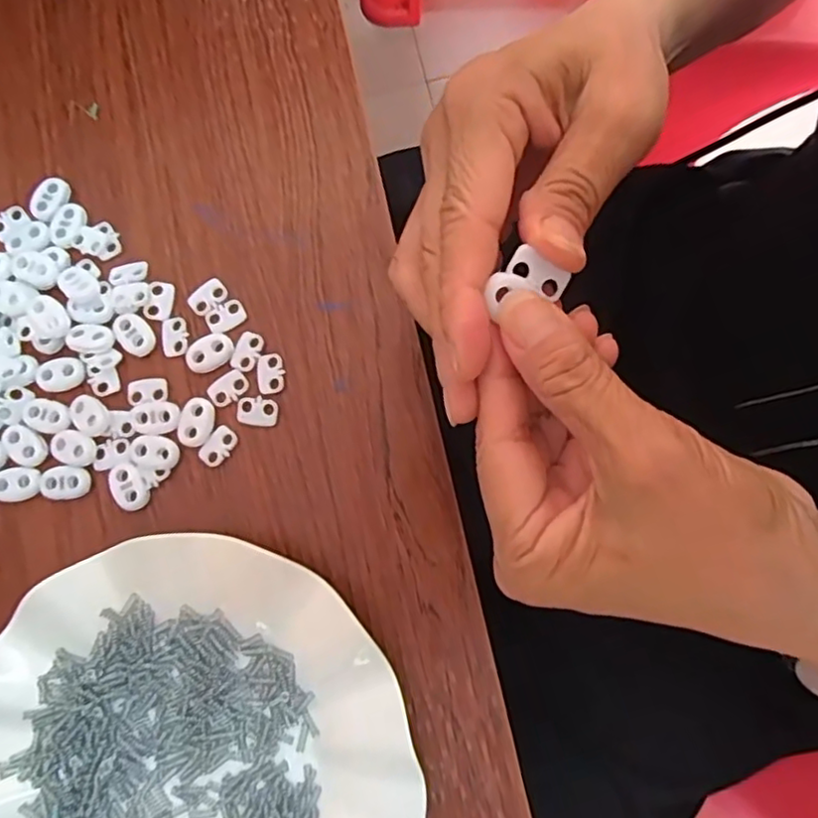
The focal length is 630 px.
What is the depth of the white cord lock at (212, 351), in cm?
29.8
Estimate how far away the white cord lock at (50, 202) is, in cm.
31.4
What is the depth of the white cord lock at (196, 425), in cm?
29.3
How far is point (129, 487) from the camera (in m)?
0.29
